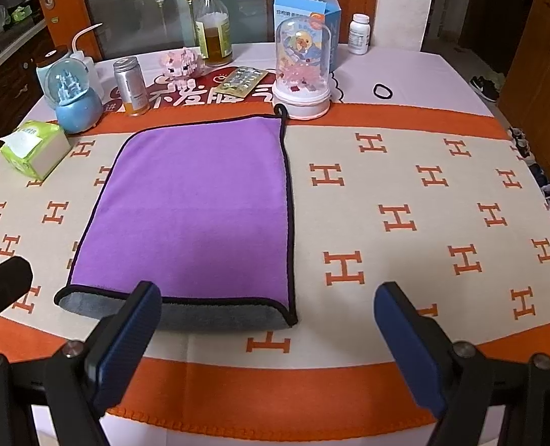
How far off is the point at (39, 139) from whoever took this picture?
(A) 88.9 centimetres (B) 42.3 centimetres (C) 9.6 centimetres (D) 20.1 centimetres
(B) 42.3 centimetres
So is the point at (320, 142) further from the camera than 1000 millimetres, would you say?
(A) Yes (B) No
(B) No
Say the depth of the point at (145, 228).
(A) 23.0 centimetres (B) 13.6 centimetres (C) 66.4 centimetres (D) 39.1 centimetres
(D) 39.1 centimetres
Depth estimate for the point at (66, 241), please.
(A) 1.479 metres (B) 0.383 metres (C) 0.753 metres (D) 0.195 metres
(B) 0.383 metres
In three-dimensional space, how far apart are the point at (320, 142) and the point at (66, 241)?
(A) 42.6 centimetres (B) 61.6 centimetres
(A) 42.6 centimetres
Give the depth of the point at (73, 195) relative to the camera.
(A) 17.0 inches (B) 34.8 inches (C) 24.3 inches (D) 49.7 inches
(A) 17.0 inches
